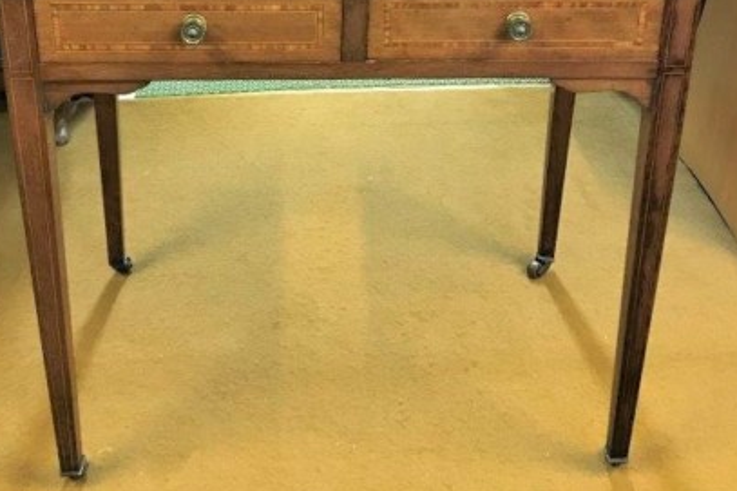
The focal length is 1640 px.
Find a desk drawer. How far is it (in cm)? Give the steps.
Location: (191, 26)
Endpoints: (38, 26), (339, 29)
Apparent size = √((339 − 38)² + (29 − 26)²) = 301 px
Physical size ≈ 32.4 cm
Distance from the camera = focal length × physical size ÷ apparent size = 1640 × 32.4 ÷ 301 = 176.5 cm
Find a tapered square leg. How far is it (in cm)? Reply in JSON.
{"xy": [40, 220], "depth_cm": 185.1}
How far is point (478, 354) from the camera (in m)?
2.219
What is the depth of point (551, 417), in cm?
210.7
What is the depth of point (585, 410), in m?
2.121
